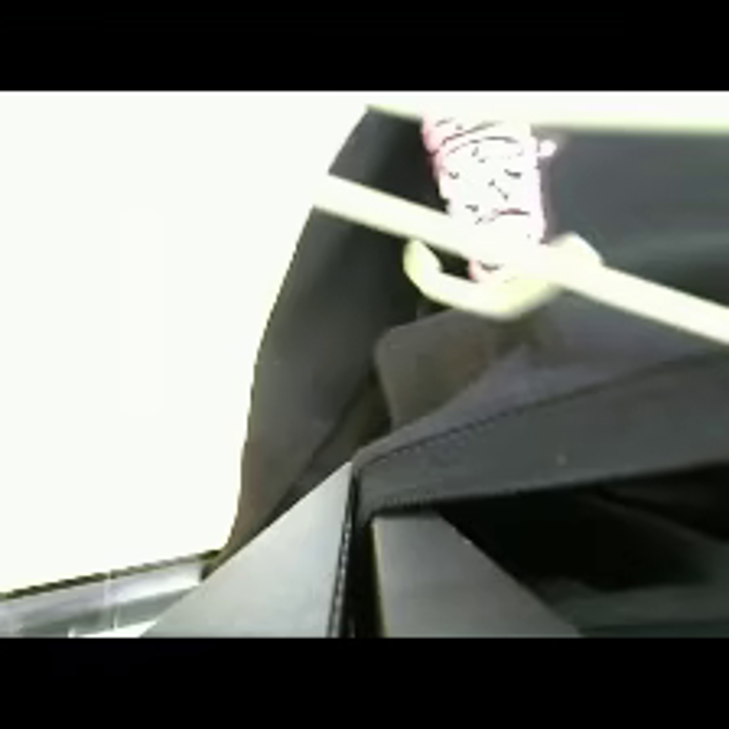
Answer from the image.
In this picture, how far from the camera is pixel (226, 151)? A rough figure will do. 0.39 m
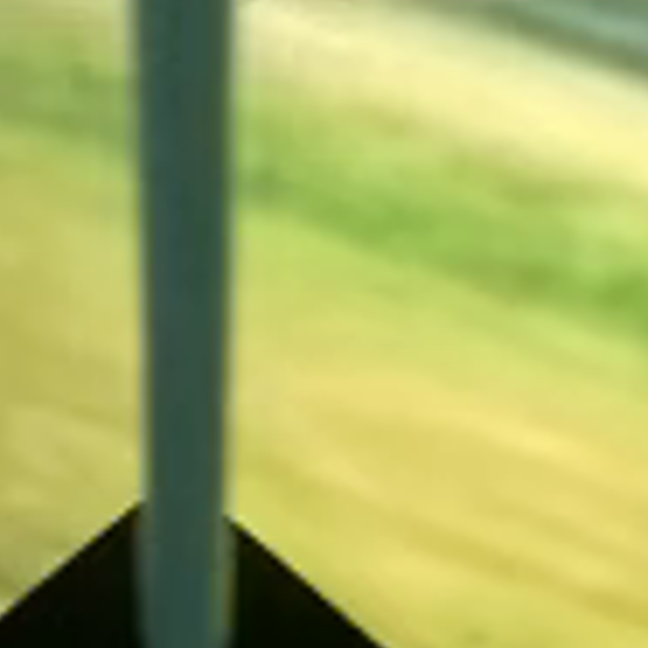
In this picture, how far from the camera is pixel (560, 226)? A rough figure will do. 0.21 m
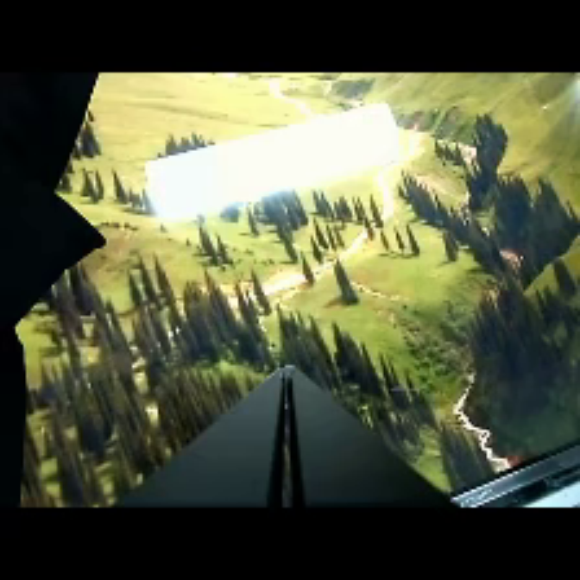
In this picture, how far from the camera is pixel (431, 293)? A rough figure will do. 0.53 m
